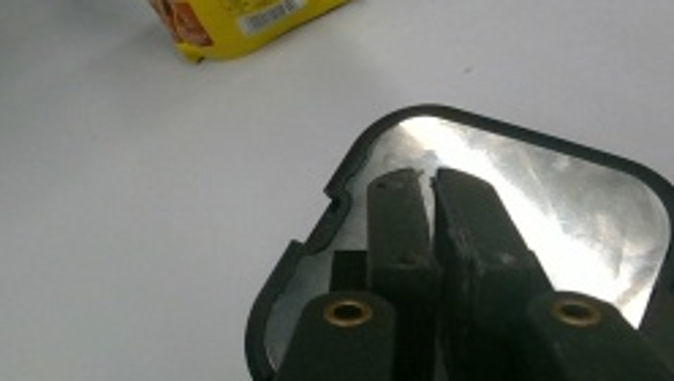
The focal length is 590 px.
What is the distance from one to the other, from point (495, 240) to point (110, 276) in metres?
0.212

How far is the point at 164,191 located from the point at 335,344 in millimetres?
219

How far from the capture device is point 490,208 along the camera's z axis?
0.092m

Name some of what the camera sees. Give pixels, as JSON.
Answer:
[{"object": "container lid", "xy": [563, 202]}]

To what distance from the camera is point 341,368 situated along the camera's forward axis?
0.204 ft

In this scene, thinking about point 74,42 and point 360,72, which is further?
point 74,42

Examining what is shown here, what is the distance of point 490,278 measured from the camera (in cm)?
7.6

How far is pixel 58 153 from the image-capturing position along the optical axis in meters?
0.306

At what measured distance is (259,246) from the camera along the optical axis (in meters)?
0.239

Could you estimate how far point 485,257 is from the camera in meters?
0.079

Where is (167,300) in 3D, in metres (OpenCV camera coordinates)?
(-0.067, 0.044, 0.240)

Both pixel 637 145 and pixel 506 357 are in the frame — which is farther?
pixel 637 145

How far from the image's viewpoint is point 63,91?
330mm

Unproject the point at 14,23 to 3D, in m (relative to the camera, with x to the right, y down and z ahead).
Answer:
(-0.199, -0.104, 0.380)

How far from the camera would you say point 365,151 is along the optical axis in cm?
13.7

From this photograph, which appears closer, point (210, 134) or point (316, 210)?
point (316, 210)

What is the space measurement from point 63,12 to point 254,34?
15.7 centimetres
